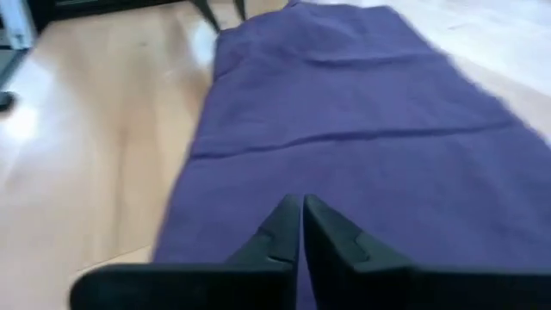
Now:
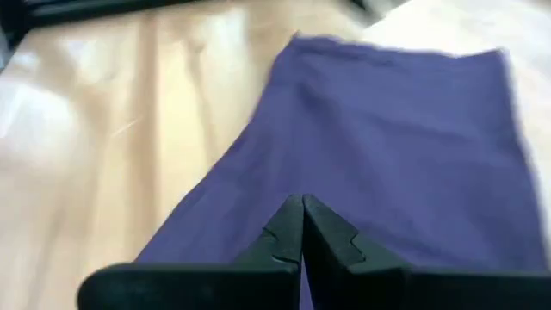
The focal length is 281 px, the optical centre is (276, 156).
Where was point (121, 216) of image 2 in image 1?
[192, 128]
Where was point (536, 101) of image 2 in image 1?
[532, 37]
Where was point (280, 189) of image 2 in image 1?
[334, 101]
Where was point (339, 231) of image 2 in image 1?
on the gripper
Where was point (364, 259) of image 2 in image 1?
on the gripper
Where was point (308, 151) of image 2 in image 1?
[350, 77]
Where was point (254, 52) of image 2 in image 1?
hidden
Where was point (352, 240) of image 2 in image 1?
on the gripper
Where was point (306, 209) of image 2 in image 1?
on the gripper
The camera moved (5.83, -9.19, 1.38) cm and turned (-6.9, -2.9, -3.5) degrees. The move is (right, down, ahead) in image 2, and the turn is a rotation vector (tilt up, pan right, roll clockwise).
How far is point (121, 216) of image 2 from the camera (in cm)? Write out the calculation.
Same point in image 1: (192, 128)
Lens distortion: small
With the camera's turn undone = (192, 128) rotated by (6.9, 2.9, 3.5) degrees = (209, 89)
Shift in y = 89 - 216 = -127 px
Pixels from centre = 89 - 156 = -67 px
Depth = (focal length * move down - pixels from centre * move ahead) / shift = (281 * (-9.19) - (-67) * 1.38) / (-127) = (-2582.39 - (-92.46)) / (-127) = -2489.93 / (-127) = 19.6 cm
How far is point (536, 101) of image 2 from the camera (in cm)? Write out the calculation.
Same point in image 1: (532, 37)
Lens distortion: small
With the camera's turn undone = (532, 37) rotated by (6.9, 2.9, 3.5) degrees = (585, 6)
Shift in y = 6 - 101 = -95 px
Pixels from centre = 6 - 156 = -150 px
Depth = (focal length * move down - pixels from centre * move ahead) / shift = (281 * (-9.19) - (-150) * 1.38) / (-95) = (-2582.39 - (-207)) / (-95) = -2375.39 / (-95) = 25.0 cm
